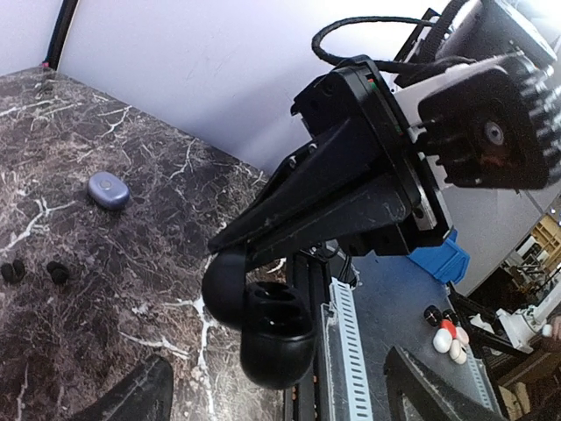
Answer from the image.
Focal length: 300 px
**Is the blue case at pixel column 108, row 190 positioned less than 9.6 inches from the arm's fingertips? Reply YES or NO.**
NO

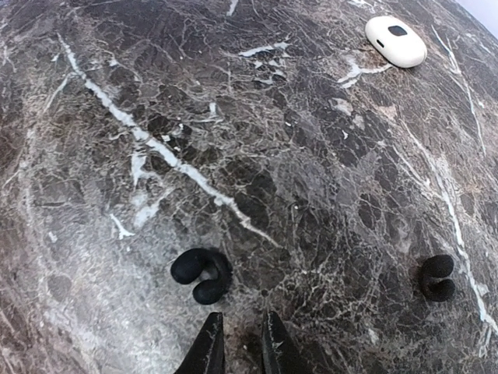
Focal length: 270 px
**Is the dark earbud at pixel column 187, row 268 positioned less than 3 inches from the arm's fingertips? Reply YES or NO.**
YES

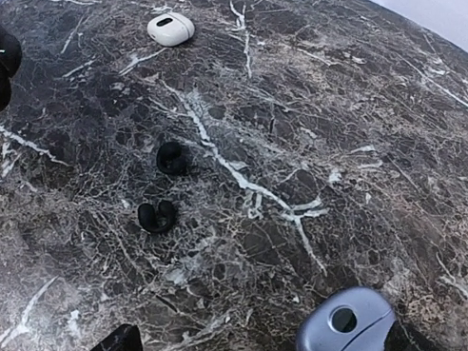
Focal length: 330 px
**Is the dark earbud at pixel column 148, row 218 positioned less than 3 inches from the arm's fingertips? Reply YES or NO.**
NO

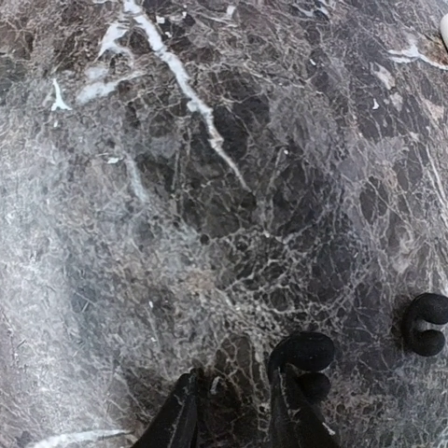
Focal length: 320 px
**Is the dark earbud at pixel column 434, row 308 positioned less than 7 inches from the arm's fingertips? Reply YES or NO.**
YES

